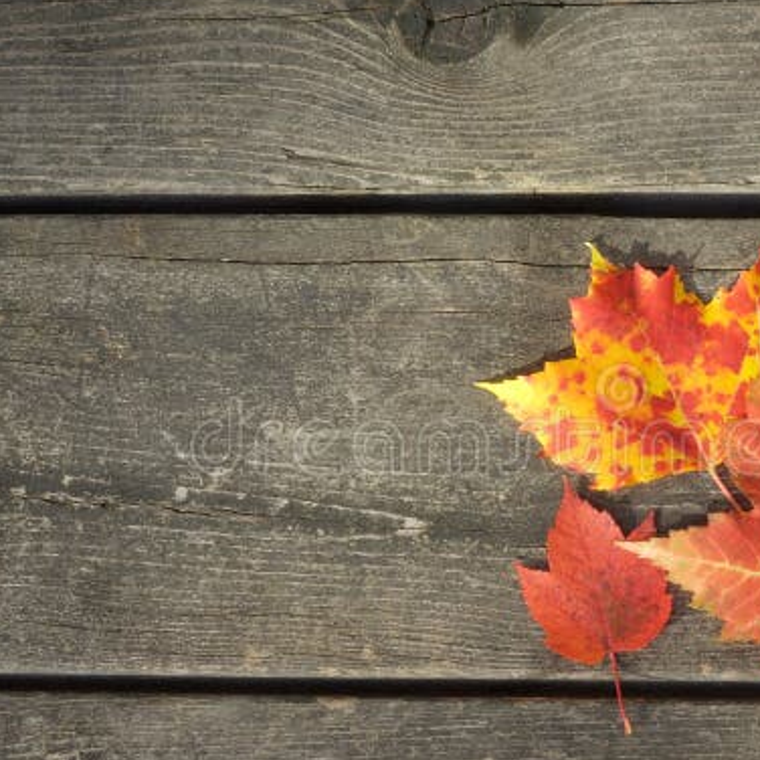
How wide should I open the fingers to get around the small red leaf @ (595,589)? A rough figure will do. About 40 mm.
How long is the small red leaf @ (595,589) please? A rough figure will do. About 76 mm.
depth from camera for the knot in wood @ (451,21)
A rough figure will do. About 481 mm.
